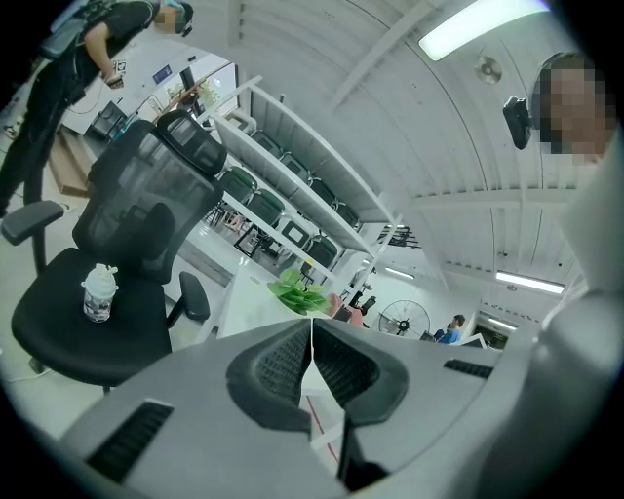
How far does the camera sit from the surface at column 331, row 183? I need it in centimeters. Just the number. 161
Tell me if the surface at column 348, row 297 is beyond 90 cm from the camera. Yes.
From the camera's point of view, which is nearer: the surface at column 181, row 208 or the surface at column 402, row 158? surface at column 181, row 208
between the surface at column 388, row 163 and the surface at column 352, row 191 which is further from camera surface at column 388, row 163
Tell me the distance between the surface at column 402, row 158 and the surface at column 181, row 208. I need it in centimeters. Just the number. 250
Measure the straight-line distance from the surface at column 331, row 183 to the surface at column 348, row 297. I need it in centimeters. Just the number. 125
i need the depth for the surface at column 285, row 136
I need it in centimeters. Just the number. 132
